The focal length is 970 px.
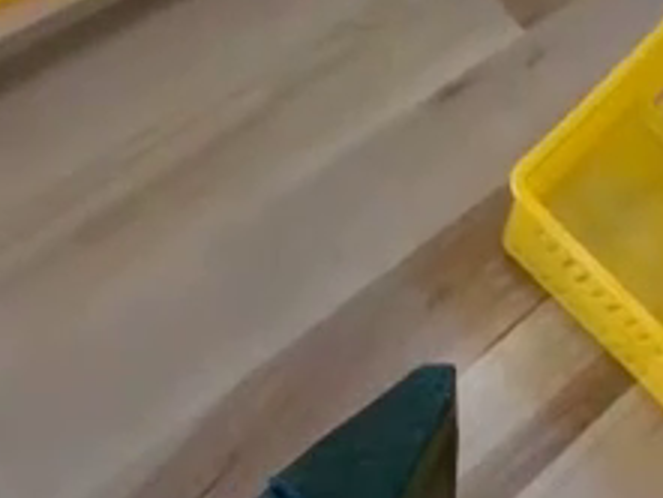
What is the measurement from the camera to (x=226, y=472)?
0.320 meters

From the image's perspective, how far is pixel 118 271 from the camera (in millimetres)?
333

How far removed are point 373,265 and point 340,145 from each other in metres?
0.046

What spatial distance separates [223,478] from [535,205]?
5.19 inches

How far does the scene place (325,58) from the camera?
1.210ft

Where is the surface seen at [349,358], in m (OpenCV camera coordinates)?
(0.008, 0.037, 0.337)

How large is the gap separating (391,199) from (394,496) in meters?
0.286

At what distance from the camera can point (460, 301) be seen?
0.349m

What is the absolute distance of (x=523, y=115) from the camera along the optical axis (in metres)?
0.377

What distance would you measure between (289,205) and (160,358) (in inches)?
2.67

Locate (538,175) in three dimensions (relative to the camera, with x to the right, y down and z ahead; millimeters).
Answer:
(71, -25, 325)

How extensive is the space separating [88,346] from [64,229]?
0.130 ft

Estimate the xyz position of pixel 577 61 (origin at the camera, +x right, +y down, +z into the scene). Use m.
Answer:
(0.102, -0.077, 0.389)

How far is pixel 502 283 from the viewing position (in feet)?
1.162

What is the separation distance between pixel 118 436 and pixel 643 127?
230 millimetres

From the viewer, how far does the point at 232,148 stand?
352 millimetres

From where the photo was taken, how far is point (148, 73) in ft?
1.164

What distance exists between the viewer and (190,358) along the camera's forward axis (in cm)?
32.9
